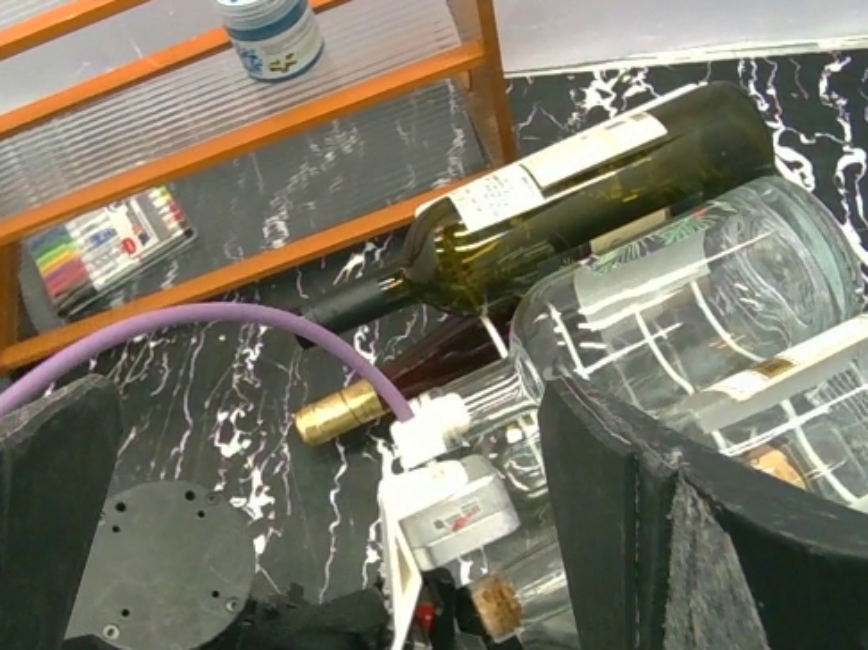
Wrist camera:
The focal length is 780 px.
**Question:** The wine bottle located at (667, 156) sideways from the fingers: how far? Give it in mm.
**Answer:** 174 mm right

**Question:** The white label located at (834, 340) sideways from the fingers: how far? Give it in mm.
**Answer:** 218 mm right

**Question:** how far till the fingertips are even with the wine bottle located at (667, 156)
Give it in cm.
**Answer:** about 25.1 cm

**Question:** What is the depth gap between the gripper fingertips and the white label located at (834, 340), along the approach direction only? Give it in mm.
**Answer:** about 124 mm

